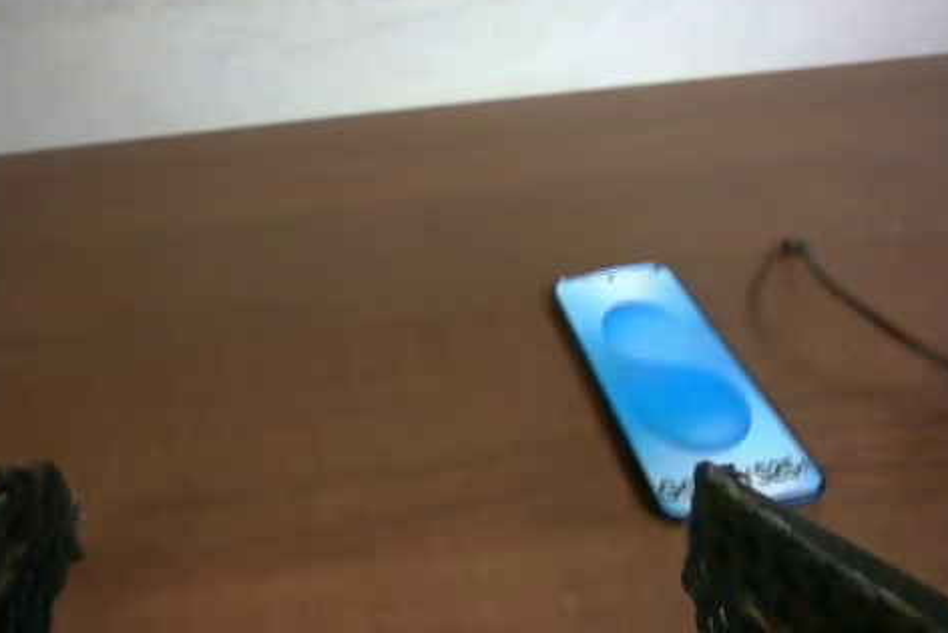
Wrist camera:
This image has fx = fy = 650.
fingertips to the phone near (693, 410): 27.0 cm
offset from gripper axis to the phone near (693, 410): 14.8 cm to the right; 12.9 cm down
